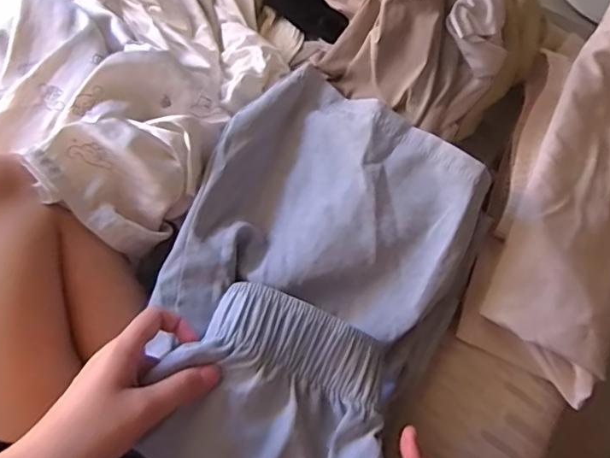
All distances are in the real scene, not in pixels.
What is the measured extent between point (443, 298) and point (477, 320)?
0.170ft

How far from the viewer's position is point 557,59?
523 mm

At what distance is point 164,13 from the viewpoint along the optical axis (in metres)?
0.513

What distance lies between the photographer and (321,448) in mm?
406

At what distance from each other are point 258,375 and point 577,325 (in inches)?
10.98

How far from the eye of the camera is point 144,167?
436 mm

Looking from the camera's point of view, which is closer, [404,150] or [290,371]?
[290,371]

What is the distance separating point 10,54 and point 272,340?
35.3 centimetres

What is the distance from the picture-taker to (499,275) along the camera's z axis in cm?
49.5

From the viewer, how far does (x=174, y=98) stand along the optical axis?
1.584ft

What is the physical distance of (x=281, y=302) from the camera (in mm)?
408

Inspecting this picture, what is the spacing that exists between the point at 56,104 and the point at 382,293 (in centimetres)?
33.1

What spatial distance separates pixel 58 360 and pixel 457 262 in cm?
31.3

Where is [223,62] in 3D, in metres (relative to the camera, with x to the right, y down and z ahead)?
(-0.082, -0.168, 0.529)

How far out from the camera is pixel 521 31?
0.521 meters

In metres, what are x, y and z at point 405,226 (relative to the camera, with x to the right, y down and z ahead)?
(0.081, -0.005, 0.460)

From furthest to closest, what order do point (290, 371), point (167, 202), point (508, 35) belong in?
1. point (508, 35)
2. point (167, 202)
3. point (290, 371)

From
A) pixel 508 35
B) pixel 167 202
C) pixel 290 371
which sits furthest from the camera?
pixel 508 35

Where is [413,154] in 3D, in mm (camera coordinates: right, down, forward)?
(91, -66, 466)

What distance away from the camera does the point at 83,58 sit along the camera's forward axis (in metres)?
0.482

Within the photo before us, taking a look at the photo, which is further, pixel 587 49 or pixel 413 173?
pixel 587 49

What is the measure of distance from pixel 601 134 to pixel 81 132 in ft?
1.533
